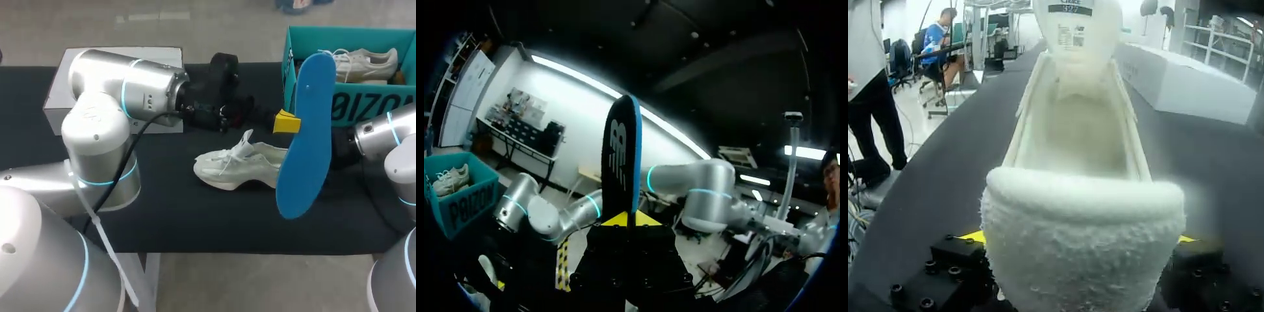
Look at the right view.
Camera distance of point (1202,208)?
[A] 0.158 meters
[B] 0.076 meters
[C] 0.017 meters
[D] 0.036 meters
[A]
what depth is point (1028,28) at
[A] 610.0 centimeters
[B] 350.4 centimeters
[B]
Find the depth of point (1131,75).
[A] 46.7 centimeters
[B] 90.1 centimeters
[A]
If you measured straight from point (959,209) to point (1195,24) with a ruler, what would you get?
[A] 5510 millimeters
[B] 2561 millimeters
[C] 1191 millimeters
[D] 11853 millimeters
[A]
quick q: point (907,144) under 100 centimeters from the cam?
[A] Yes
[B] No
[B]
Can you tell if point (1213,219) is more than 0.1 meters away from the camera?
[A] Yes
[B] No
[A]
